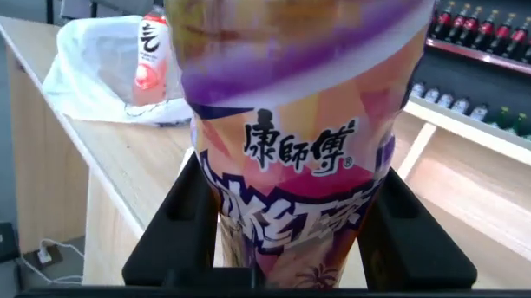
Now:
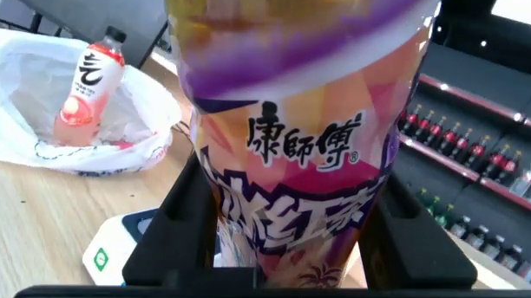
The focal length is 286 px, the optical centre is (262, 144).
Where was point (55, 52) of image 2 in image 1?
[119, 30]
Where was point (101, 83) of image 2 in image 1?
[159, 48]
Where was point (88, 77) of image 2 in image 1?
[148, 45]
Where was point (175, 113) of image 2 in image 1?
hidden
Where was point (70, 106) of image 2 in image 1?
[141, 73]
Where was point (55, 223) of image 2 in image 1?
[153, 159]
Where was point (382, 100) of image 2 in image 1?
on the gripper
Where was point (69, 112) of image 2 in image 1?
[141, 78]
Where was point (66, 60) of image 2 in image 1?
[128, 36]
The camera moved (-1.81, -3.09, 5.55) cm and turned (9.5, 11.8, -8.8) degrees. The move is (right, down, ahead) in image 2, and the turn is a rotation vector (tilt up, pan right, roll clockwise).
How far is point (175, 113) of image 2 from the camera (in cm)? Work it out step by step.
Match in image 1: hidden, so can't triangulate
Estimated depth ≈ 54.2 cm
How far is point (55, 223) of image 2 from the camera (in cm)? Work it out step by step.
Match in image 1: (153, 159)
Lens distortion: small
Without the rotation = (153, 159) rotated by (-9.5, -11.8, 8.8) degrees = (71, 188)
Disparity in y = 188 - 223 = -35 px
Pixels from centre = 188 - 144 = 44 px
Depth = (focal length · move down - pixels from centre · move ahead) / disparity = (286 · (-3.09) - 44 · 5.55) / (-35) = (-883.74 - 244.2) / (-35) = -1127.94 / (-35) = 32.2 cm
